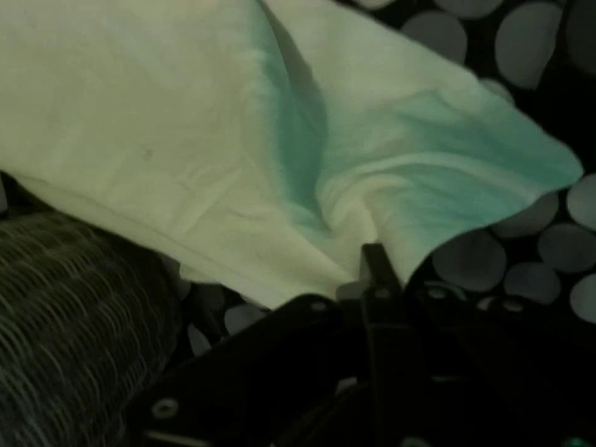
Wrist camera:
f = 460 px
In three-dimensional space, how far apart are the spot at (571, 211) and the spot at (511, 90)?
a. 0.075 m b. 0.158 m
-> a
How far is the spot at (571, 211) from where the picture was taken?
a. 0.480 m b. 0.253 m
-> b
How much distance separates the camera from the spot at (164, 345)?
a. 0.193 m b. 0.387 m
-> b
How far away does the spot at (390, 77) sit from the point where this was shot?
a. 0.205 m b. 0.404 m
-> a
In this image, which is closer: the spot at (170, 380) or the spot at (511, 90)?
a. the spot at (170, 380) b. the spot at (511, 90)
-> a
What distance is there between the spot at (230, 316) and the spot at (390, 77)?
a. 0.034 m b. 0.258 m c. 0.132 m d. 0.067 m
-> b
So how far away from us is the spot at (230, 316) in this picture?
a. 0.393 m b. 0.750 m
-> a
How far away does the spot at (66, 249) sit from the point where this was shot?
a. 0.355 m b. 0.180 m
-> a
